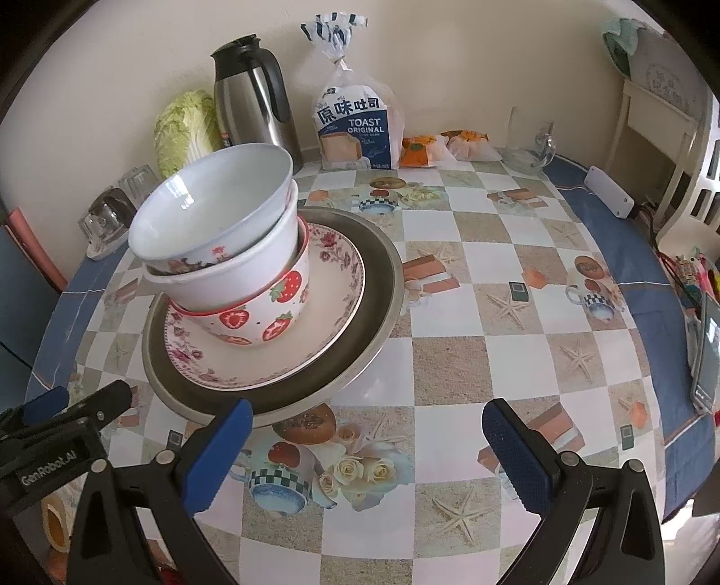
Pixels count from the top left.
point x=389, y=189 distance to camera (cm): 36.8
camera-to-point x=306, y=435 distance (cm): 20.0
point x=340, y=262 camera depth (cm): 23.7
depth to point x=490, y=498 (cm): 15.9
